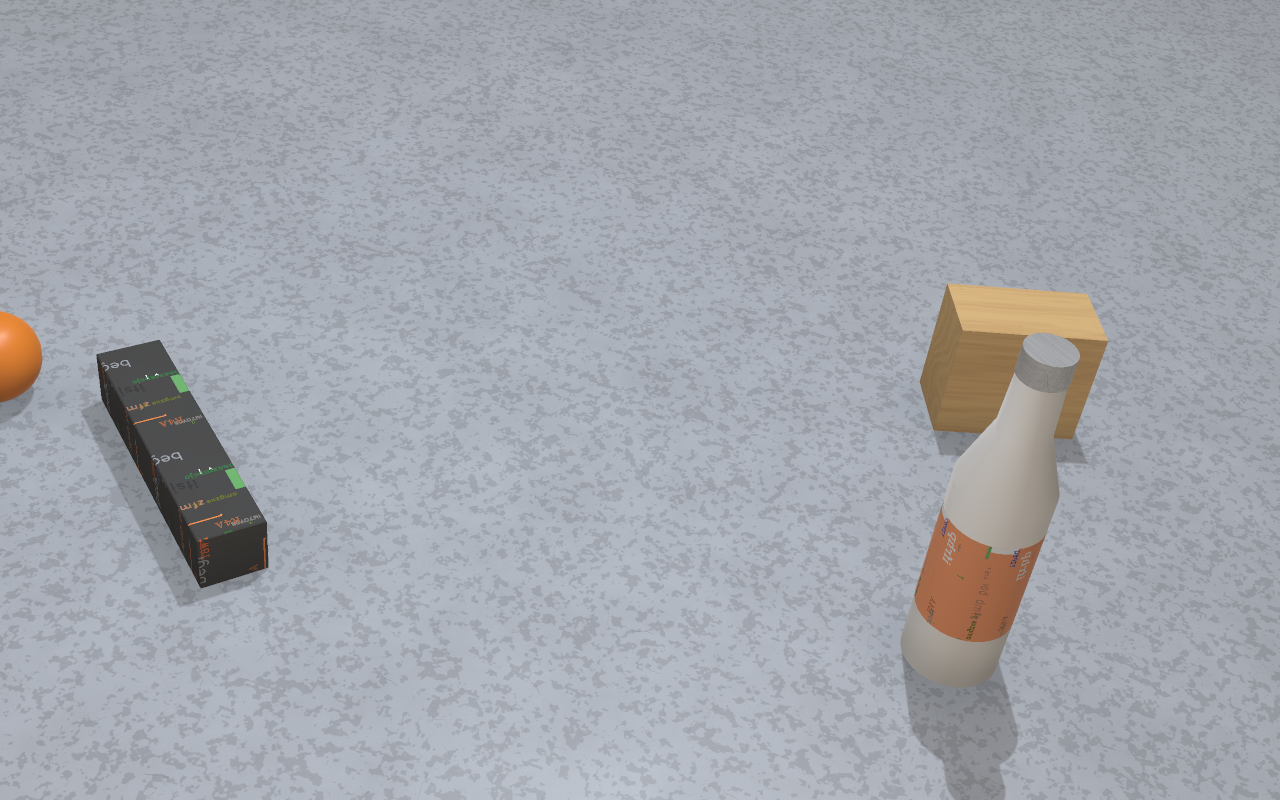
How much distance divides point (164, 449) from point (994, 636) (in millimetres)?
514

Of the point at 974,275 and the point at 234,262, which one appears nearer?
the point at 234,262

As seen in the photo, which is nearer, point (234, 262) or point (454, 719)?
point (454, 719)

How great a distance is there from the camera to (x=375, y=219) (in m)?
1.279

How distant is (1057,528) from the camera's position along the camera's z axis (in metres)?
1.077

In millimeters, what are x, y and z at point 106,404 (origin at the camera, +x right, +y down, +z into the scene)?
(-355, 3, 1057)

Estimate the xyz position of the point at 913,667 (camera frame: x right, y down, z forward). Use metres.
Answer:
(0.165, 0.162, 0.960)

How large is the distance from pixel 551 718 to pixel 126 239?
1.831 feet

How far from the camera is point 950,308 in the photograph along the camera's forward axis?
1.124m

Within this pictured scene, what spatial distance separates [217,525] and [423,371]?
0.240 meters

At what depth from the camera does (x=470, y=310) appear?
119.7 cm

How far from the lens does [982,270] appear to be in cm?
132.3

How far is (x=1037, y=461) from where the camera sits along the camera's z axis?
85.8cm

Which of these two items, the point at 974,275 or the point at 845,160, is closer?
the point at 974,275

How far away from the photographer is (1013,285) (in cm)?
131.1

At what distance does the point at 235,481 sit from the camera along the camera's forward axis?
37.95 inches

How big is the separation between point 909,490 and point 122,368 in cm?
53.1
